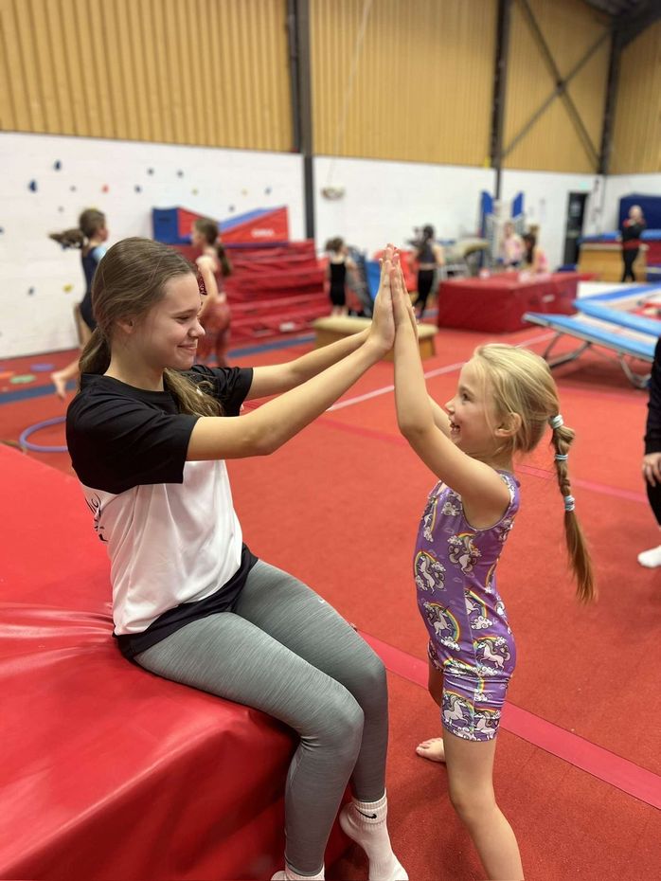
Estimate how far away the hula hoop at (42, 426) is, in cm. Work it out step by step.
Opposite edges: (18, 446), (65, 446)
Physical span ≈ 34.5 cm
Span in pixels = 65 - 18 = 47 px
Focal length ≈ 640 px
Depth = focal length * physical span / span in pixels = 640 * 34.5 / 47 = 469.8 cm
